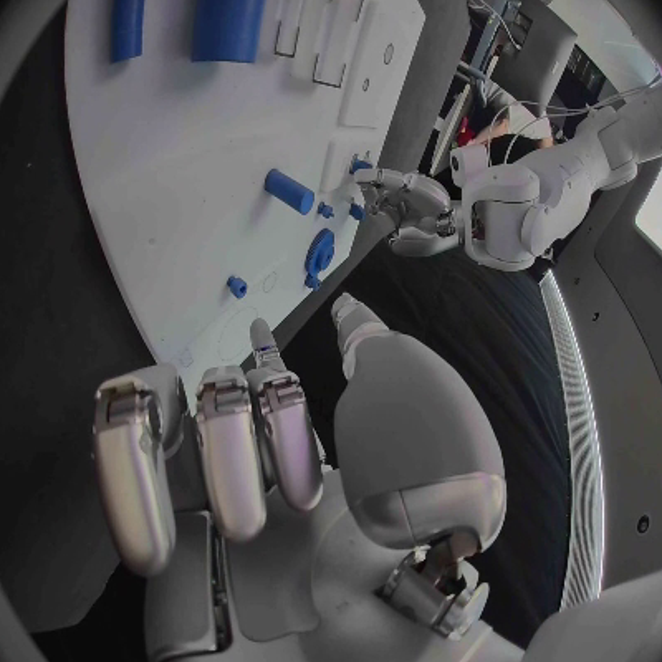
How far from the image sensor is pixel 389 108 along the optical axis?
263mm

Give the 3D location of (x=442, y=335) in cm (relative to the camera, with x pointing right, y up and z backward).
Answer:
(52.1, -1.2, -96.0)

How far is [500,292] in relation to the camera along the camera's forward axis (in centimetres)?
147.3

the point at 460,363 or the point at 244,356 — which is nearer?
the point at 244,356

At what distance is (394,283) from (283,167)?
0.978 metres

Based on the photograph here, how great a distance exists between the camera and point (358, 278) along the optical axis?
1.008 m

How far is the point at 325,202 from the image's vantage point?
0.891ft

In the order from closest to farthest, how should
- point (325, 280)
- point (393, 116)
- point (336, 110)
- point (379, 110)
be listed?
point (336, 110) → point (379, 110) → point (393, 116) → point (325, 280)

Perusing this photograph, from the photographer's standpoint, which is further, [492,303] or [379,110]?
[492,303]

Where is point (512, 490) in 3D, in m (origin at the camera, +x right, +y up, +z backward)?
(0.723, -0.501, -0.613)

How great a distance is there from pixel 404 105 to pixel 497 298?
1549 millimetres

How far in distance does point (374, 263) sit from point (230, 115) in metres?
1.072

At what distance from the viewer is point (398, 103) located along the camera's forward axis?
291 mm

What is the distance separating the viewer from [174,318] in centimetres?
13.5

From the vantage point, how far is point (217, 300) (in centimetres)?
17.0

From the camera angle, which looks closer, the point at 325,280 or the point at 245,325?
the point at 245,325

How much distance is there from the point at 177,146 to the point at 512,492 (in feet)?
3.685

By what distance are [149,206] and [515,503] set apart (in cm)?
113.1

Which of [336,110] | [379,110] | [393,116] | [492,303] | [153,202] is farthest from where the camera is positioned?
[492,303]

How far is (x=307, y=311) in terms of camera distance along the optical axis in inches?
17.51

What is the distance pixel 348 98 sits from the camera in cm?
18.2

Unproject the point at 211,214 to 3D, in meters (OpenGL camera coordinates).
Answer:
(-0.077, 0.061, -0.125)

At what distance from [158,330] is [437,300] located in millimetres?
1205
